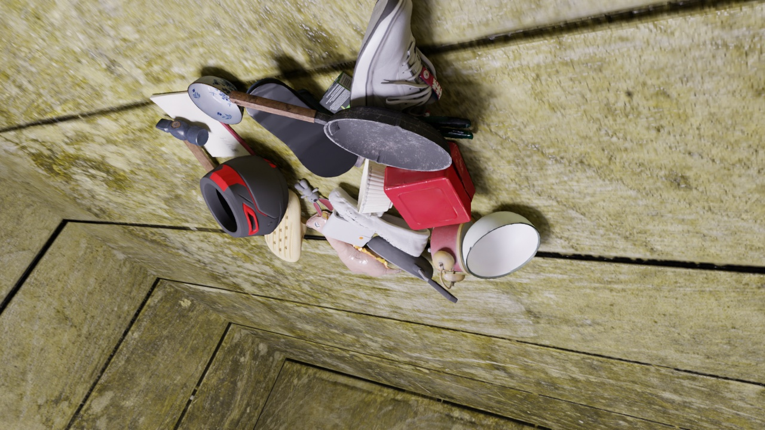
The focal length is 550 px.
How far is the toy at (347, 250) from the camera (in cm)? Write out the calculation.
Edge pixels: (307, 219), (390, 274)
Actual size parallel to the image plane ≈ 26.2 cm
Size in the image = √((390 - 307)² + (274 - 219)²) = 100 px
Depth = focal length · actual size / size in the image = 550 · 26.2 / 100 = 144.1 cm
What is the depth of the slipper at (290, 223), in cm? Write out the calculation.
Edge pixels: (299, 198), (271, 251)
Actual size parallel to the image plane ≈ 15.8 cm
Size in the image = √((299 - 271)² + (251 - 198)²) = 60 px
Depth = focal length · actual size / size in the image = 550 · 15.8 / 60 = 144.8 cm
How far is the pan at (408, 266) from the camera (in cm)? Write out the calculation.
Edge pixels: (367, 242), (457, 300)
Actual size parallel to the image plane ≈ 24.3 cm
Size in the image = √((457 - 367)² + (300 - 242)²) = 107 px
Depth = focal length · actual size / size in the image = 550 · 24.3 / 107 = 124.9 cm
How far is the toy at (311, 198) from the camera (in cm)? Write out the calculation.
Edge pixels: (298, 180), (330, 215)
Actual size parallel to the image plane ≈ 11.1 cm
Size in the image = √((330 - 298)² + (215 - 180)²) = 47 px
Depth = focal length · actual size / size in the image = 550 · 11.1 / 47 = 129.9 cm
